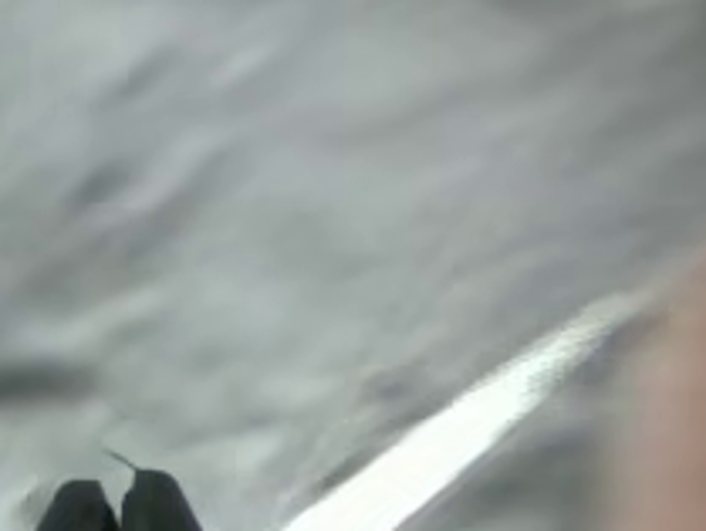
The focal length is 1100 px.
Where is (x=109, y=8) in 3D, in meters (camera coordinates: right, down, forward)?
(-0.045, -0.047, 0.195)

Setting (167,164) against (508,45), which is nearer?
(508,45)

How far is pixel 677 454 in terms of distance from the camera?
22.5 cm

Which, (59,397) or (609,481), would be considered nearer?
(609,481)

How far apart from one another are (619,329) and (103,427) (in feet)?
0.38

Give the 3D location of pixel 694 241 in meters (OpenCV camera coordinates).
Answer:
(0.055, -0.005, 0.200)

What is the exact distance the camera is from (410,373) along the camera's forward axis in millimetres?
228

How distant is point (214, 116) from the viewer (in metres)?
0.20

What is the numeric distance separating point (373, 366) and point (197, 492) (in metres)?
0.06

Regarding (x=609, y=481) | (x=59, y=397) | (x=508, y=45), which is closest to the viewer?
(x=508, y=45)

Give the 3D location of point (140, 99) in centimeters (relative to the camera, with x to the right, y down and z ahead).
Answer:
(-4.1, -3.1, 20.4)

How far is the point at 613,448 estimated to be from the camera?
0.23 metres

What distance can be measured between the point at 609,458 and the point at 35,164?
4.96 inches

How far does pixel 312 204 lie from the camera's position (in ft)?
0.69

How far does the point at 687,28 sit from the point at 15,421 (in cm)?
17.3

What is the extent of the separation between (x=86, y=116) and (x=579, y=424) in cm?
11.2

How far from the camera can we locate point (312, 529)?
258 mm

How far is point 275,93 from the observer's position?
19.8 centimetres

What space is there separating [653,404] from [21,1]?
0.14 m

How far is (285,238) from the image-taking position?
21.6 centimetres

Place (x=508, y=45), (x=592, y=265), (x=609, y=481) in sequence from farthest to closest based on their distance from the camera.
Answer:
(x=609, y=481) → (x=592, y=265) → (x=508, y=45)

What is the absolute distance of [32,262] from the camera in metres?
0.23

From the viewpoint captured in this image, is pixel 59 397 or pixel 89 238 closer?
pixel 89 238
